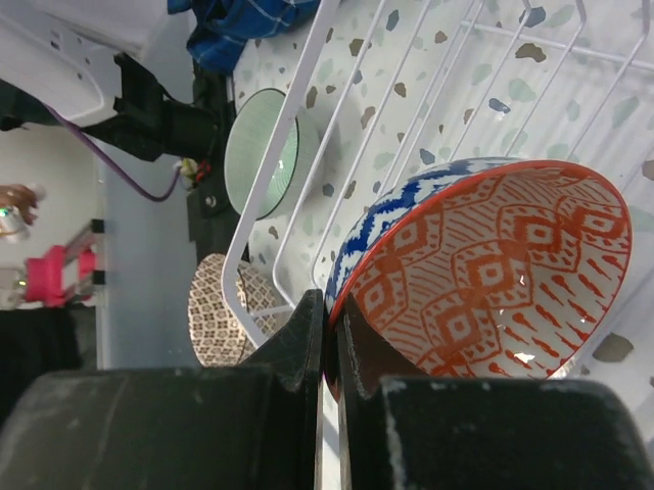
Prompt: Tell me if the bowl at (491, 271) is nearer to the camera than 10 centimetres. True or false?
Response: false

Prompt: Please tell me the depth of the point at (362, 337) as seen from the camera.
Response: 9.7 centimetres

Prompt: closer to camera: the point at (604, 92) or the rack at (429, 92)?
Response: the point at (604, 92)

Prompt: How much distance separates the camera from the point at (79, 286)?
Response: 87.8 centimetres

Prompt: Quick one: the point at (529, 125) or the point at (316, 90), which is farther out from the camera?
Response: the point at (316, 90)

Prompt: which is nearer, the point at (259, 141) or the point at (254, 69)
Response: the point at (259, 141)

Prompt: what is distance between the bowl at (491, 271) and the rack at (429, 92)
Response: 17.4 centimetres

